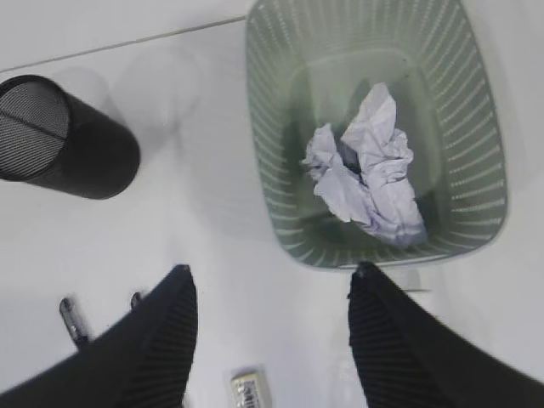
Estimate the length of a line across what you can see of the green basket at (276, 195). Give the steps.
Actual span ≈ 15.7 cm
Edge pixels: (254, 139), (497, 116)
Apparent span = √((497 − 254)² + (139 − 116)²) = 244 px
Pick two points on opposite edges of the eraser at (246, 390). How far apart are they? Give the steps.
Actual span ≈ 2.9 cm
Edge pixels: (232, 393), (267, 387)
Apparent span = √((267 − 232)² + (393 − 387)²) = 36 px
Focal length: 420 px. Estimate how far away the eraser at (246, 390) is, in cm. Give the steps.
Distance = focal length × actual span / apparent span = 420 × 2.9 / 36 = 33.8 cm
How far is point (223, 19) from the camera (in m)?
0.405
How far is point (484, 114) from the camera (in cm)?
27.6
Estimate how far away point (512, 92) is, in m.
0.348
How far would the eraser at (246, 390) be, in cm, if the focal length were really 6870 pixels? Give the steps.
Distance = focal length × actual span / apparent span = 6870 × 2.9 / 36 = 553.4 cm
